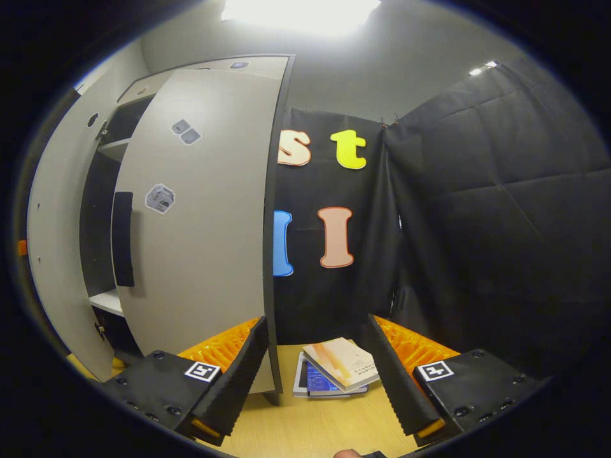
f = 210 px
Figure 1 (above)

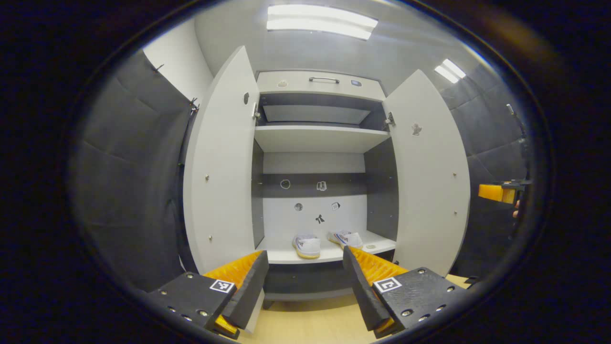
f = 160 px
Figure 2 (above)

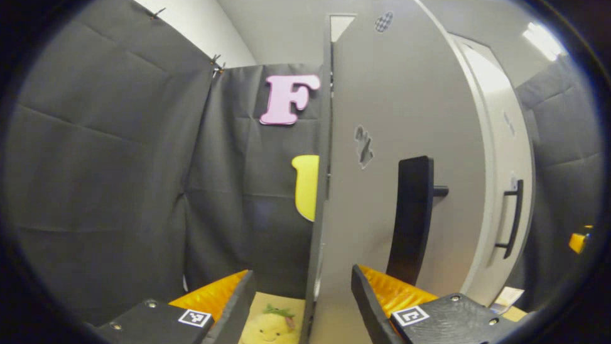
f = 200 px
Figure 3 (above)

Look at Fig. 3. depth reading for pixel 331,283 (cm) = 27.6
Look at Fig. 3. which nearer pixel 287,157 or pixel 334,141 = pixel 334,141
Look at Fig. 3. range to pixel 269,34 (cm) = 204.2
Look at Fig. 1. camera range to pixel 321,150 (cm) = 95.9
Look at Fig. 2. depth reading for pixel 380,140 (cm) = 52.1
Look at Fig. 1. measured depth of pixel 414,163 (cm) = 80.3
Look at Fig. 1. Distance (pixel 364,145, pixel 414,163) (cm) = 32.7
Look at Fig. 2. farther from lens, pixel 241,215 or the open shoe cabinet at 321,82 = open shoe cabinet at 321,82
